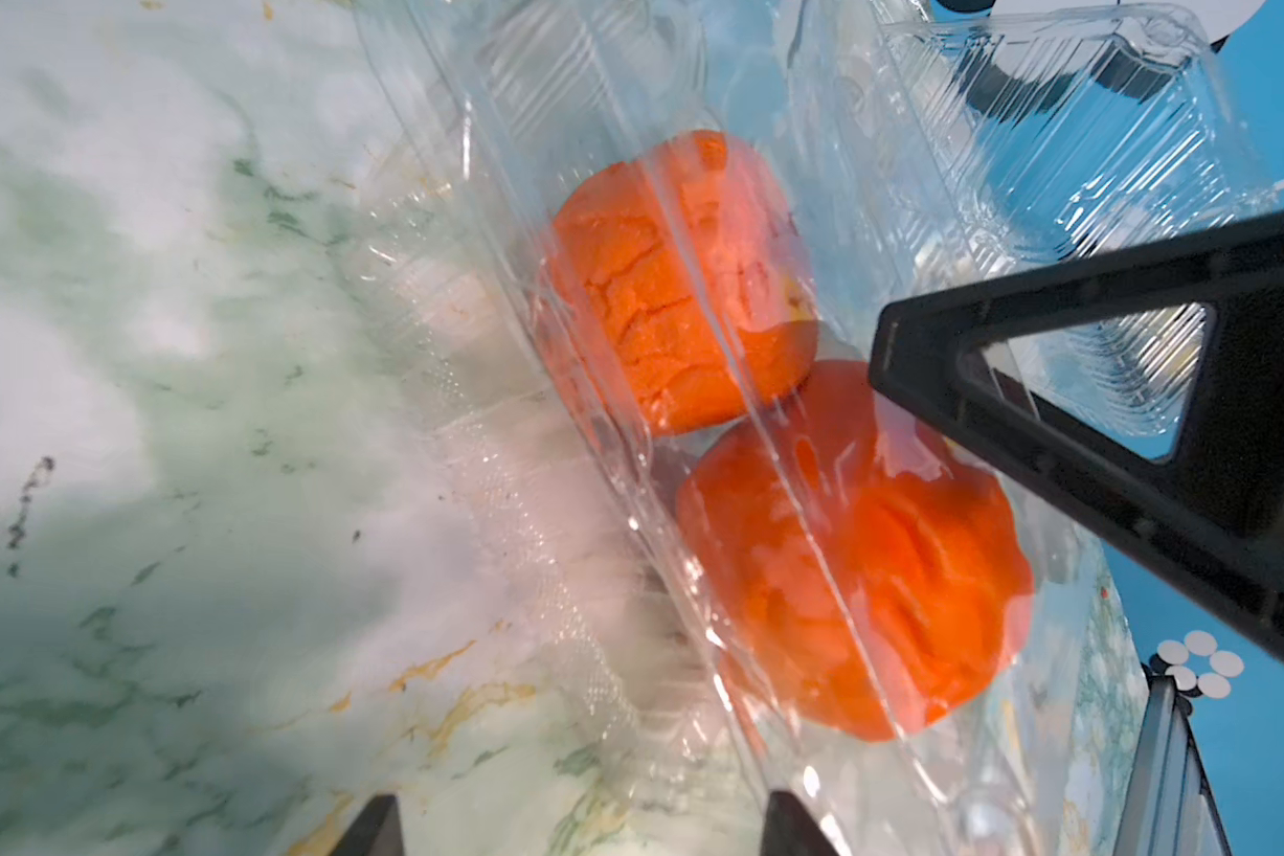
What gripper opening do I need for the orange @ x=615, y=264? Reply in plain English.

4.9 centimeters

